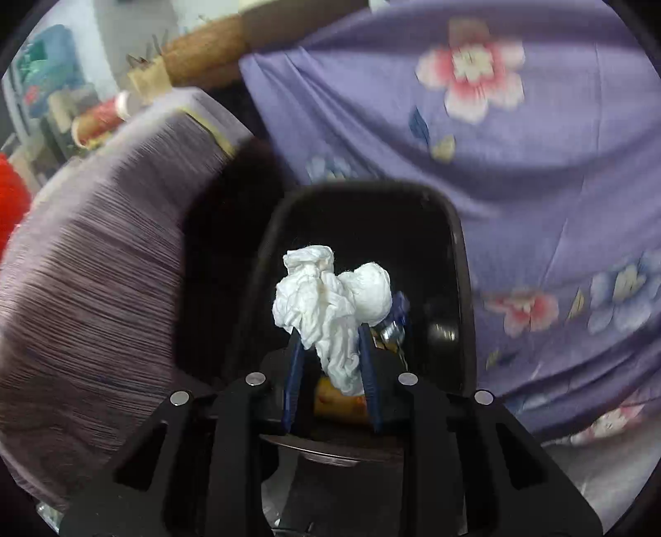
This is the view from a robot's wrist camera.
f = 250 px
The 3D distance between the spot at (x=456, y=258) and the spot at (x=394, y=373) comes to seventeen centimetres.
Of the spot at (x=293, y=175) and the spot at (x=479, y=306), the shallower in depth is the spot at (x=479, y=306).
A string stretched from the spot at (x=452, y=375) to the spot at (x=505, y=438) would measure sixteen centimetres.
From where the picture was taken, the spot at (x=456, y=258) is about twenty-two centimetres away.
